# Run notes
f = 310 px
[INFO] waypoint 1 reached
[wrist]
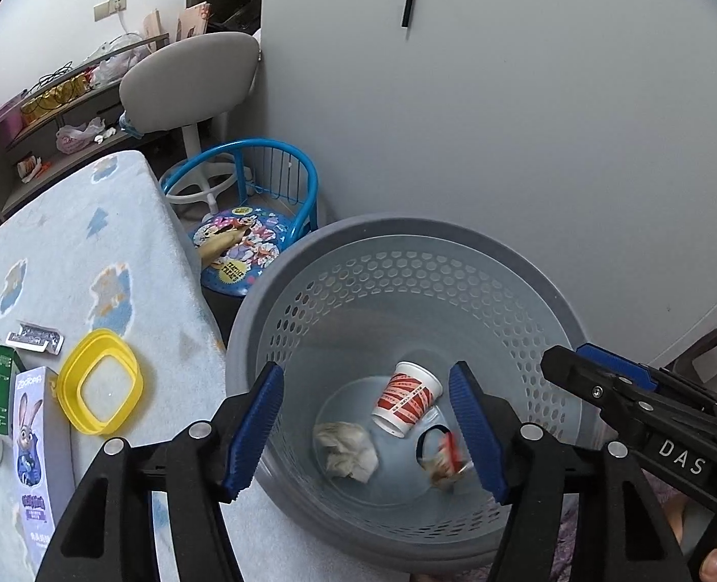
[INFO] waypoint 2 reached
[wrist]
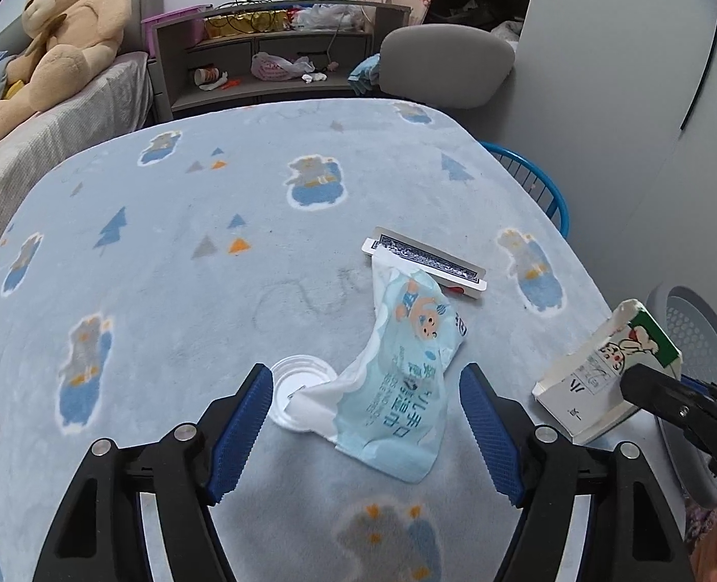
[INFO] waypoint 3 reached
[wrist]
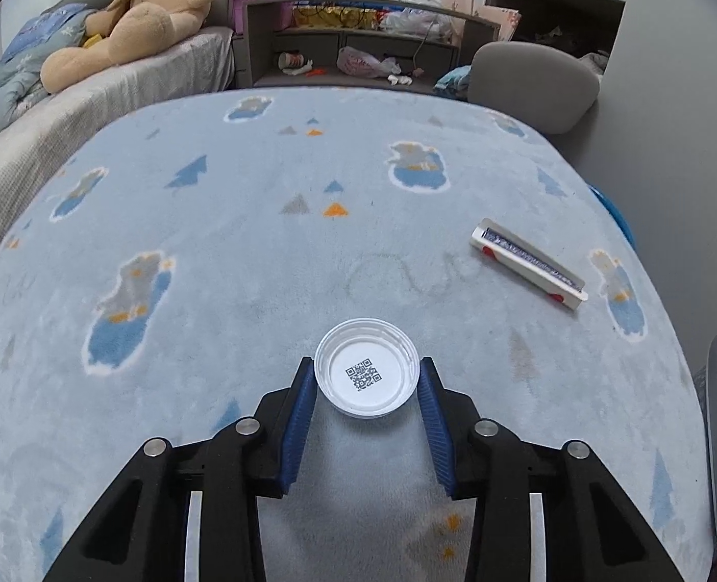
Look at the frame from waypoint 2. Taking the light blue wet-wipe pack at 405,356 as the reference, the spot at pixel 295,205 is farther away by 10.9 centimeters.
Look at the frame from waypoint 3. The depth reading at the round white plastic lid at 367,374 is 12.5 centimeters.
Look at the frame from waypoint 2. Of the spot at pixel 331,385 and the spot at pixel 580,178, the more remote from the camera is the spot at pixel 580,178.
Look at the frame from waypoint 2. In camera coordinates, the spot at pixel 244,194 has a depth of 25.2 centimeters.
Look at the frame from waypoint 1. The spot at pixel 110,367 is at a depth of 17.0 centimeters.
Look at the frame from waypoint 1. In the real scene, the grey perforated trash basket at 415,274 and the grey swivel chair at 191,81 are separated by 67.2 centimeters, point to point.
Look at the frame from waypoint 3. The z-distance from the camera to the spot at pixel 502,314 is 16.3 centimeters.
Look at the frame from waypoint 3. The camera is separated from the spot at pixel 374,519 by 9.9 centimeters.
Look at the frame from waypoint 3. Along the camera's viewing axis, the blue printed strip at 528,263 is 17.0 centimeters out.
